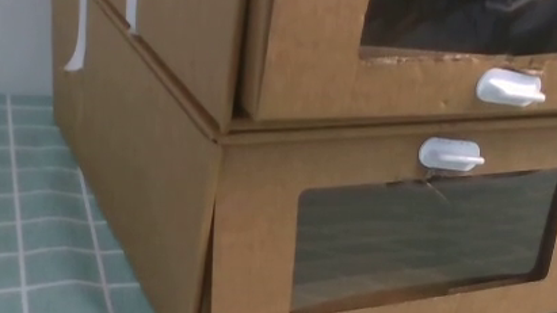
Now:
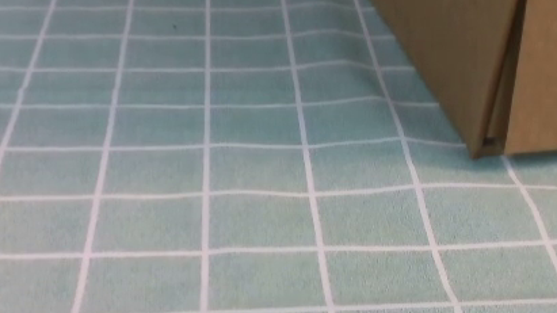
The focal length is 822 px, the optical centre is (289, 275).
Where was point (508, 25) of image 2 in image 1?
[201, 276]
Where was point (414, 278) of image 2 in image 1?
out of view
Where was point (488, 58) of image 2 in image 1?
[189, 298]
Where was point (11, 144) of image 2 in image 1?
out of view
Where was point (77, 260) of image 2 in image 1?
out of view
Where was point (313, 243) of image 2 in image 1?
out of view
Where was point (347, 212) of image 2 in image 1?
out of view
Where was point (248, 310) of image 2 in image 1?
out of view
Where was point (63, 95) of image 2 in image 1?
out of view
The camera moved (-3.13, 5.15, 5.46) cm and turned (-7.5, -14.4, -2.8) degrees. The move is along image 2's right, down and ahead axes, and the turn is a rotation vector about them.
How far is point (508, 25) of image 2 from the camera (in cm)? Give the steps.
Match in image 1: (201, 276)
Lens distortion: small
Without the rotation = (201, 276) rotated by (7.5, 14.4, 2.8) degrees = (412, 168)
Shift in y = 168 - 25 = 143 px
Pixels from centre = 168 - 275 = -107 px
Depth = (focal length × move down - pixels from centre × move ahead) / shift = (822 × 5.15 - (-107) × 5.46) / 143 = (4233.3 - (-584.22)) / 143 = 4817.52 / 143 = 33.7 cm
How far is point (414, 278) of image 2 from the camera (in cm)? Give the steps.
Match in image 1: out of view, so can't triangulate
Estimated depth ≈ 32.1 cm
